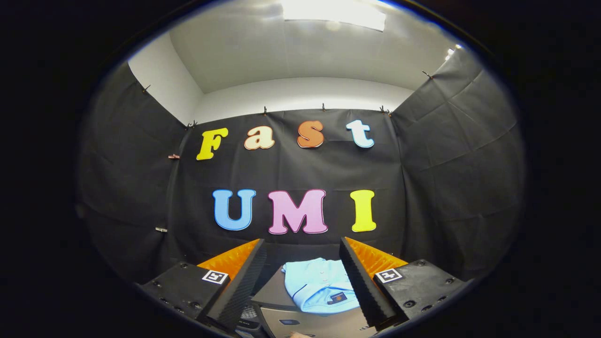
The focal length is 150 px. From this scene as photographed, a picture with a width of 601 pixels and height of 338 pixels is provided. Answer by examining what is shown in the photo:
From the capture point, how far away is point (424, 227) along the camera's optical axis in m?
0.61

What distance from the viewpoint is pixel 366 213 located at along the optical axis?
81.1 centimetres

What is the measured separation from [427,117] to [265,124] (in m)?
1.20

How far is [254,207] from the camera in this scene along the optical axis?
0.85 meters

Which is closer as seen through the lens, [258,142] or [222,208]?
[222,208]

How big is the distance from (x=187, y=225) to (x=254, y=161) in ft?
2.54

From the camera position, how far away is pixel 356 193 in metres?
0.86

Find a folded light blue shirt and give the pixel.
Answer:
(319, 286)

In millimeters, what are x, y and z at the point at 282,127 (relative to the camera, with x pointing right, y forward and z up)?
(-169, 1090, 374)

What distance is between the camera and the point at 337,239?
75.6 centimetres

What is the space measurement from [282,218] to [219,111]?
6.107 feet

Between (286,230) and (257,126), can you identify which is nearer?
(286,230)

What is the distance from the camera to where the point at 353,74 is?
1.78m

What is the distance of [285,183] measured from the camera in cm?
90.7

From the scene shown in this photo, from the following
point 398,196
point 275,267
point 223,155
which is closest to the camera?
point 275,267

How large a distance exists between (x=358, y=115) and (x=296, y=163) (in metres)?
0.70

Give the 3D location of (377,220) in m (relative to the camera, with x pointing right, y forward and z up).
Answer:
(0.436, 0.789, -0.343)

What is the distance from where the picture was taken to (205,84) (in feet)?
5.41
